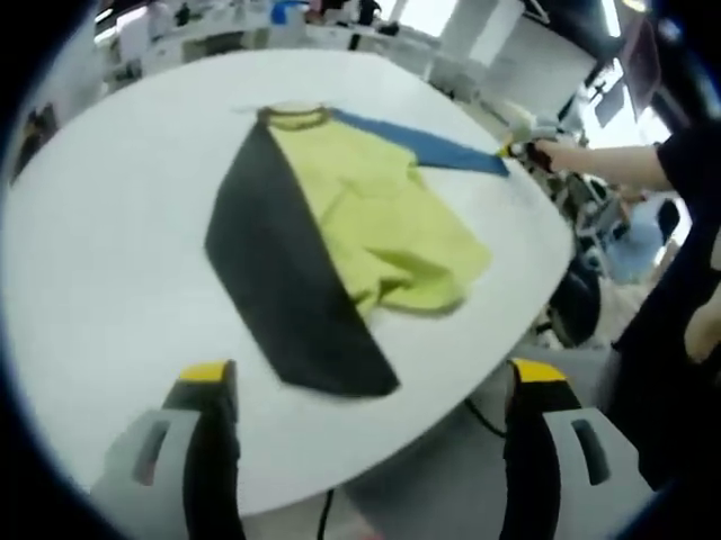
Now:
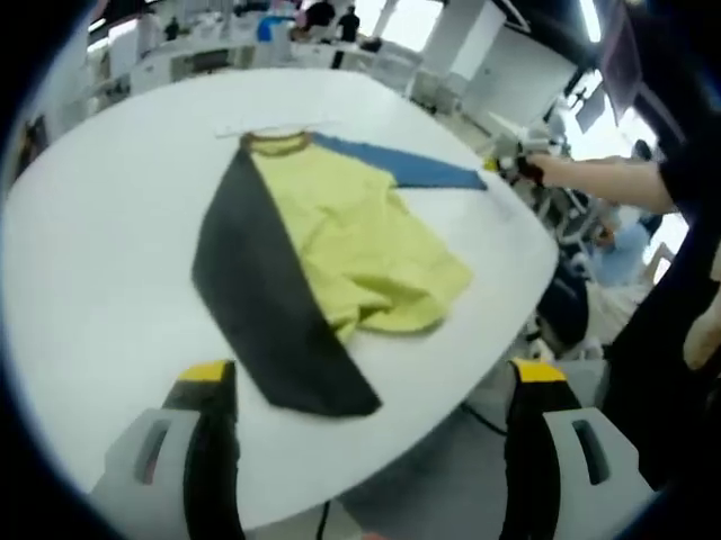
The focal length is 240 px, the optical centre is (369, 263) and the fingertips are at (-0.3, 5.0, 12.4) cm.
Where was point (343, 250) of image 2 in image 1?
[363, 222]
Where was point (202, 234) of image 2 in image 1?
[217, 205]
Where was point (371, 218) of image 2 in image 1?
[391, 193]
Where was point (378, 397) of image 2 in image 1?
[395, 376]
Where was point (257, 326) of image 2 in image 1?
[273, 299]
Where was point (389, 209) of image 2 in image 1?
[409, 185]
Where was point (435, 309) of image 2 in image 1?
[455, 288]
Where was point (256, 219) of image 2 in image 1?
[275, 189]
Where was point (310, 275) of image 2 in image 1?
[330, 245]
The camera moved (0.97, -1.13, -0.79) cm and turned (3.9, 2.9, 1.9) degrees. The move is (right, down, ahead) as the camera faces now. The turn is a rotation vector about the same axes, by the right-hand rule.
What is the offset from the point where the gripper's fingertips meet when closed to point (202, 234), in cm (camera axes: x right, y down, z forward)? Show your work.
In image 1: (217, 205)
Lens distortion: too large to triangulate
Estimated depth ≈ 22.7 cm
Right of the camera ≈ -19.3 cm
Down from the camera ≈ -3.3 cm
Offset = (right, down, depth) - fingertips = (-19.3, -3.3, 22.7) - (-0.3, 5.0, 12.4) = (-19.0, -8.3, 10.3) cm
Between the fingers? no
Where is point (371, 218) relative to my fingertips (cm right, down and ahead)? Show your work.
In image 1: (391, 193)
Lens distortion: small
Corrected for the turn = (391, 193) rotated by (-3.9, -2.9, -1.9) degrees = (377, 210)
Disparity in y = 210 - 218 = -8 px, too small to triangulate
Estimated depth ≈ 32.2 cm
Right of the camera = (x - centre x) * depth / focal length = (371 - 369) * 32.2 / 240 = 0.3 cm
Down from the camera = (y - centre y) * depth / focal length = (218 - 263) * 32.2 / 240 = -6.0 cm
Offset = (right, down, depth) - fingertips = (0.3, -6.0, 32.2) - (-0.3, 5.0, 12.4) = (0.6, -11.0, 19.8) cm
Between the fingers? no
